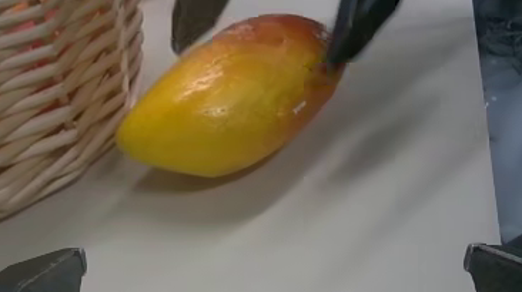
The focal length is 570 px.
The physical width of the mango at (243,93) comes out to 0.054 metres.
